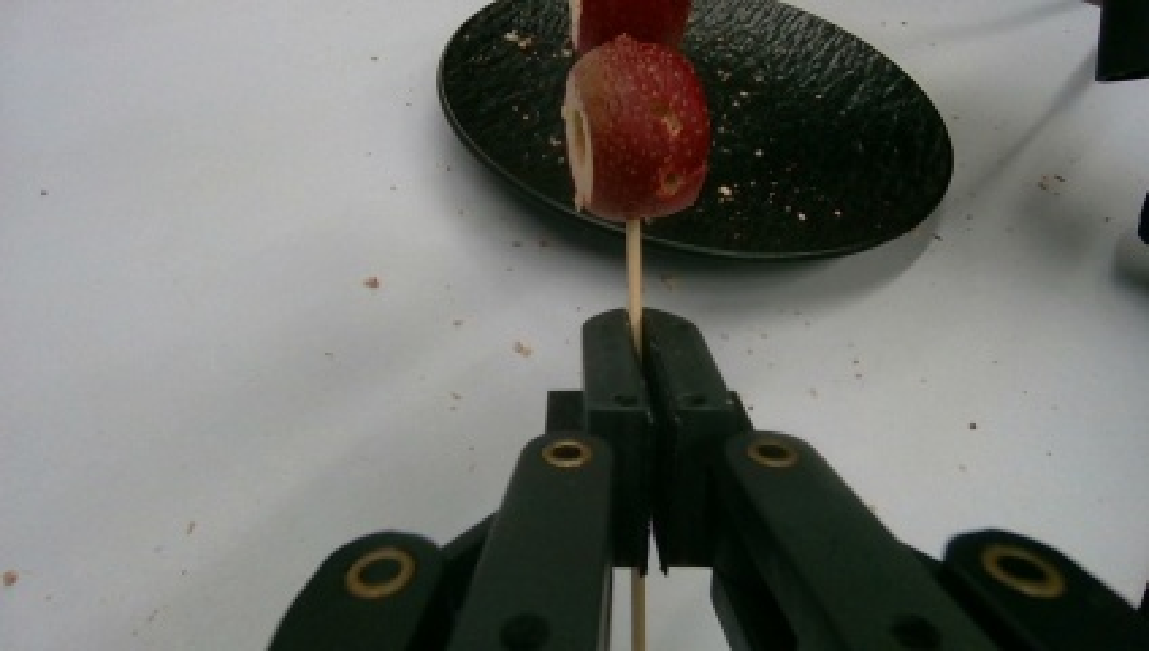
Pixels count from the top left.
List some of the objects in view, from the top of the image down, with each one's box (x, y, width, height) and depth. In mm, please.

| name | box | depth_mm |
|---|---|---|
| black plate | [439, 0, 515, 260] | 246 |
| red fruit piece | [561, 35, 149, 185] | 93 |

